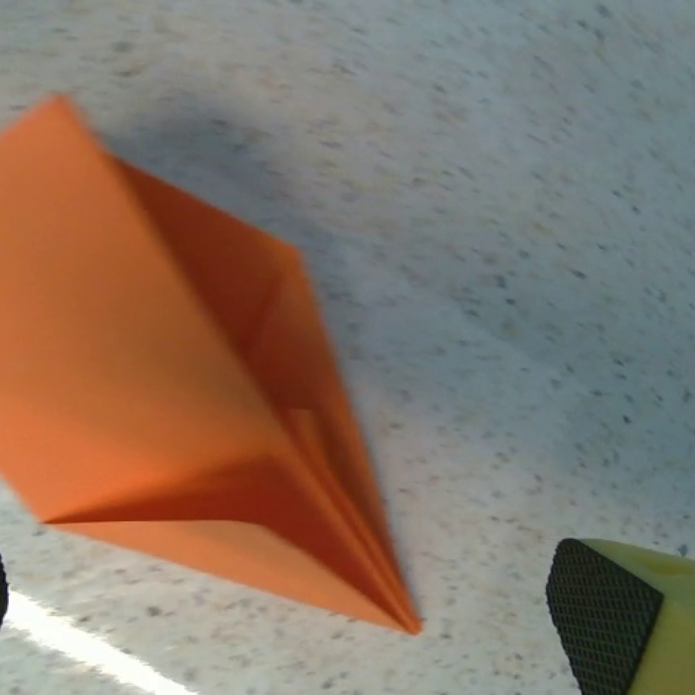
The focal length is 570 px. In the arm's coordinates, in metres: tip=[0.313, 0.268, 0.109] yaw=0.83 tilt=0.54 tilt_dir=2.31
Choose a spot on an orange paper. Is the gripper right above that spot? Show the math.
Orange paper: pixel (121, 343)
Where the gripper would land: (261, 496)
Offset right in the image ≈ -0.036 m
Offset up in the image ≈ 0.043 m
Image right, in the arm's axes = (cos(yaw), sin(yaw)) = (cos(0.83), sin(0.83)) = (0.675, 0.738)
Image up, in the arm's axes = (-sin(yaw), cos(yaw)) = (-0.738, 0.675)
Move = offset right · image right + offset up · image up = -0.036 · (0.675, 0.738) + 0.043 · (-0.738, 0.675) = (-0.056, 0.002) m
Target = tip + move = (0.313, 0.268) + (-0.056, 0.002) = (0.257, 0.270) m
Distance to move = √((-0.056)² + 0.002²) = 0.056 m
Lined up (within 0.02 m)? 0.056 ≥ 0.02, so no
